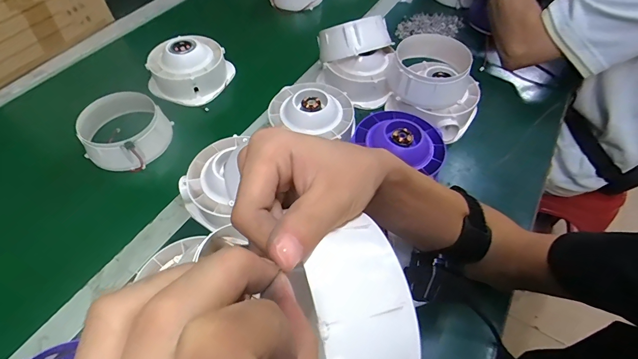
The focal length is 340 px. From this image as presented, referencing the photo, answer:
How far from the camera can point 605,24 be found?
486 mm

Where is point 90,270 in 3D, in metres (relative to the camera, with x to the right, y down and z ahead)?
(-0.723, 0.288, 1.075)

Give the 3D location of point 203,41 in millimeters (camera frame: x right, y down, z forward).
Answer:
(-210, -250, 617)

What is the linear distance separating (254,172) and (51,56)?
718 millimetres

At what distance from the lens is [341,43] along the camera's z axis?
1.791 feet

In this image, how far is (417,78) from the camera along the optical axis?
488 mm

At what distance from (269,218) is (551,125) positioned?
576 millimetres

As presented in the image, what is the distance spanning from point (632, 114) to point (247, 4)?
1108mm

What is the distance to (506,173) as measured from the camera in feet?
1.699

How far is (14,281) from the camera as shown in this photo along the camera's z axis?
946 millimetres

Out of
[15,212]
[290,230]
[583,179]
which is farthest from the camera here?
[15,212]

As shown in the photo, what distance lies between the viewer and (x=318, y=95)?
50.6cm

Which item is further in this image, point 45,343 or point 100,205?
point 100,205

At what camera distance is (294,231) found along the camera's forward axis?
5.64 inches

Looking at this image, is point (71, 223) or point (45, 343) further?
point (71, 223)

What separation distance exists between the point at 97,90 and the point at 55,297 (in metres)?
0.623

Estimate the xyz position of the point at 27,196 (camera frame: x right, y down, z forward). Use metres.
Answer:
(-0.843, 0.048, 0.981)

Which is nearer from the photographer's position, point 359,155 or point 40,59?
point 359,155

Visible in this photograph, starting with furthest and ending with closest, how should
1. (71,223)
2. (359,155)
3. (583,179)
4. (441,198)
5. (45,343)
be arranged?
1. (71,223)
2. (583,179)
3. (45,343)
4. (441,198)
5. (359,155)

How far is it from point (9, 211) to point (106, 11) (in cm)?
65.9

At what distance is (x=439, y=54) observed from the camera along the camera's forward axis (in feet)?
1.850

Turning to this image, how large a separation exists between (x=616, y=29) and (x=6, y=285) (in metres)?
1.450

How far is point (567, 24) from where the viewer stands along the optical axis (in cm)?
51.6
